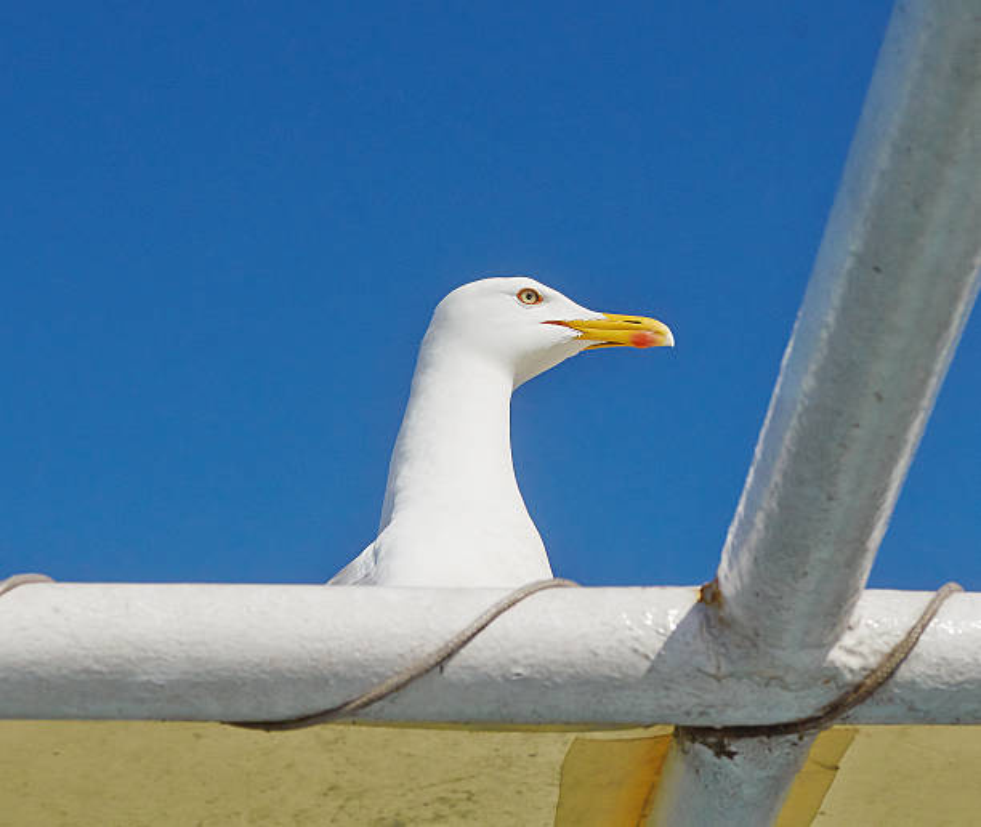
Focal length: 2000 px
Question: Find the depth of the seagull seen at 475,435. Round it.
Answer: 104 centimetres.

